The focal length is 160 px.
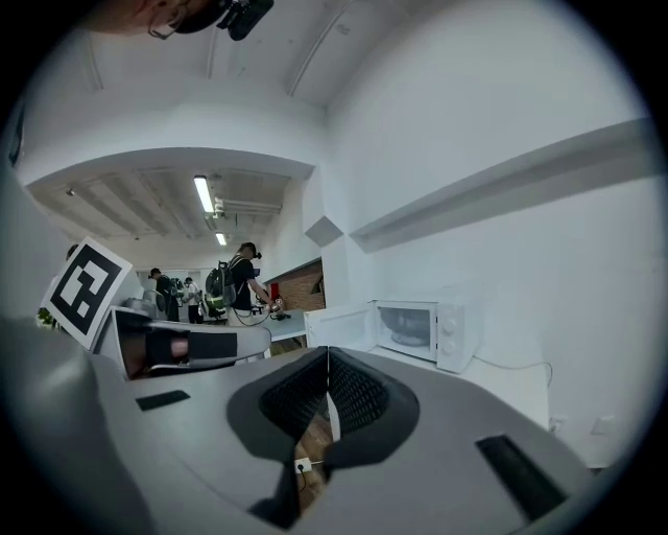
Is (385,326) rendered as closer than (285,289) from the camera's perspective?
Yes

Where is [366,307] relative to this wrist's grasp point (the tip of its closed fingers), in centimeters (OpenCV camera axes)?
(17.7, 14.6, 65.1)

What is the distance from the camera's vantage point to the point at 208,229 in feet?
13.137

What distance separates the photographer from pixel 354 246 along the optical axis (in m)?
1.191

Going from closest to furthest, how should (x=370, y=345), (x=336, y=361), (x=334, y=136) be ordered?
1. (x=336, y=361)
2. (x=370, y=345)
3. (x=334, y=136)

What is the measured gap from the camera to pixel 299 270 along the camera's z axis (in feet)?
8.653

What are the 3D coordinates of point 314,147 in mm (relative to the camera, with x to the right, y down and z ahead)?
(-165, -1108, 1248)

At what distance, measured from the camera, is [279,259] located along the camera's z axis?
126.28 inches

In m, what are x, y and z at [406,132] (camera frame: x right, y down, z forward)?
(0.408, -0.747, 0.663)

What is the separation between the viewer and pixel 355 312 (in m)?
0.722

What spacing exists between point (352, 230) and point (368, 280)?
1.336 ft

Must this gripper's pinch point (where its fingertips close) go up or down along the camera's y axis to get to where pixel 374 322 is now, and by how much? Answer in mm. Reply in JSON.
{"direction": "down", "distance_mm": 228}

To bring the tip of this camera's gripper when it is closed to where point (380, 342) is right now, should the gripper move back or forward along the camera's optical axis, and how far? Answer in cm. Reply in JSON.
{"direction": "forward", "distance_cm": 64.2}

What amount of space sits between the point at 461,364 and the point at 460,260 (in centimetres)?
49.4

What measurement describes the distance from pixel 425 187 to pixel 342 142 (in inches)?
36.99

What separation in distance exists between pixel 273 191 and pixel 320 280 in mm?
2331

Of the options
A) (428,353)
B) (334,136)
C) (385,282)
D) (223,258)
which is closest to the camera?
(428,353)

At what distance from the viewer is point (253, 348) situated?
5.20 inches

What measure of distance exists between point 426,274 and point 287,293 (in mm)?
2939

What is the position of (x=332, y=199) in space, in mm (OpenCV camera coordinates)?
(-1, -533, 1165)

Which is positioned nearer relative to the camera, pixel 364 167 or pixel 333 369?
pixel 333 369

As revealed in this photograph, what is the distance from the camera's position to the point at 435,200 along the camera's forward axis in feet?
2.266

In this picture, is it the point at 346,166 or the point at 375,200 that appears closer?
the point at 375,200

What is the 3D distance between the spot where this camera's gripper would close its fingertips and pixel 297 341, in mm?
3172

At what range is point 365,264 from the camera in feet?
3.993

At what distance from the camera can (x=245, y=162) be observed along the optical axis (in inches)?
41.67

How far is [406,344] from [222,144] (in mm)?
1743
